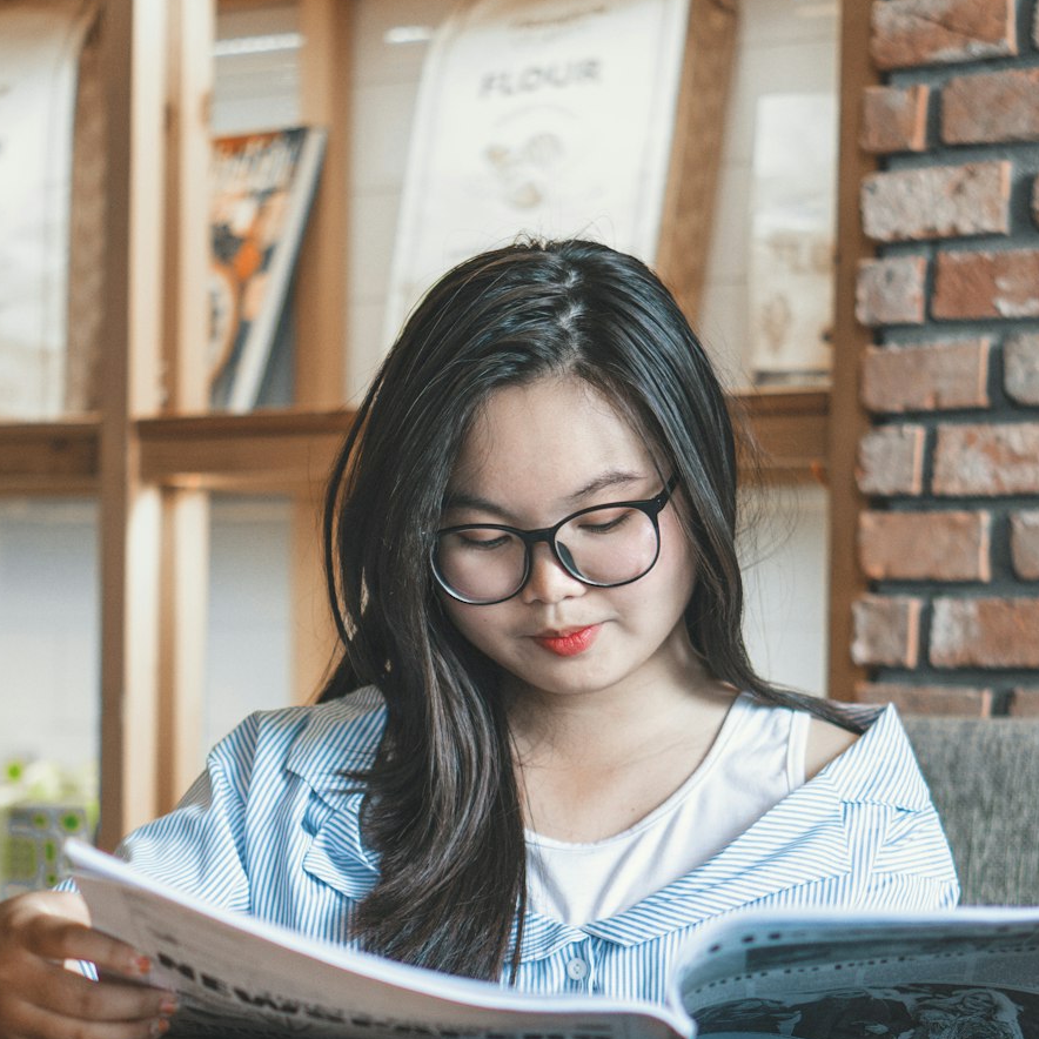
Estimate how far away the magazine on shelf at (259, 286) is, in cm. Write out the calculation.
Edge pixels: (264, 131), (253, 407)
Physical size ~ 32.4 cm
Size in pixels = sqrt((264 - 253)**2 + (407 - 131)**2) = 276 px
Focal length ~ 1900 px
Depth = focal length * physical size / size in pixels = 1900 * 32.4 / 276 = 223.0 cm
